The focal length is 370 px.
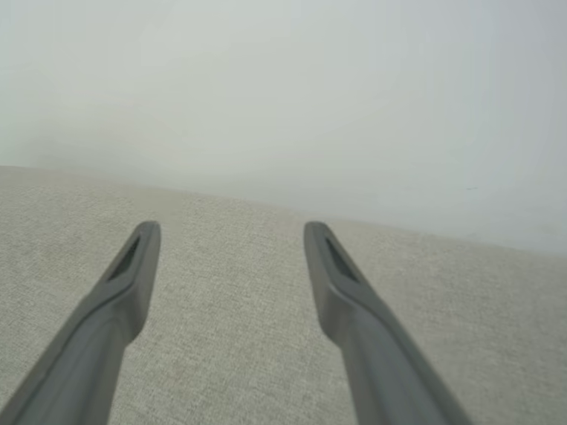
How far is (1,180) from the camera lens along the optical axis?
453 millimetres

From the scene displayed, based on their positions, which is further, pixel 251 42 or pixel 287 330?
pixel 251 42

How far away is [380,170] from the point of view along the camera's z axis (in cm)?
49.3

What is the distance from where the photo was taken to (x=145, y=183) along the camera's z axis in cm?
62.6

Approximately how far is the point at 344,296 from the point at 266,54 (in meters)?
0.44

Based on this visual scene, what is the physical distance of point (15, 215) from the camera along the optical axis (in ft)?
1.18

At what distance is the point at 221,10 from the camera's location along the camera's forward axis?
1.464 feet

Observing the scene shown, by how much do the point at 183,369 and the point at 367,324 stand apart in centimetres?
17.0

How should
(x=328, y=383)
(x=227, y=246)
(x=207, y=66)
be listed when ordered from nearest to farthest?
(x=328, y=383) < (x=227, y=246) < (x=207, y=66)

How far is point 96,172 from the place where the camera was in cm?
64.9

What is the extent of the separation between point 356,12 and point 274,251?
285 millimetres

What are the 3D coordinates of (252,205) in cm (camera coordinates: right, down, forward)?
(-3.5, -0.8, 40.1)

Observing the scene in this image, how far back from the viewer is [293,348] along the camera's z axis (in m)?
0.23

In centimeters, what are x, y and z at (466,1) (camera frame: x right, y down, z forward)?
(18.0, -21.0, 38.1)

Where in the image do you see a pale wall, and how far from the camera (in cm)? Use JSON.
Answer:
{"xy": [274, 59], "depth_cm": 45.8}

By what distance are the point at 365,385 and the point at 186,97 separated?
0.52 metres

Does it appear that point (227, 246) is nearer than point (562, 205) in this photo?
Yes

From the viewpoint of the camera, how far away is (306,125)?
49.0 centimetres
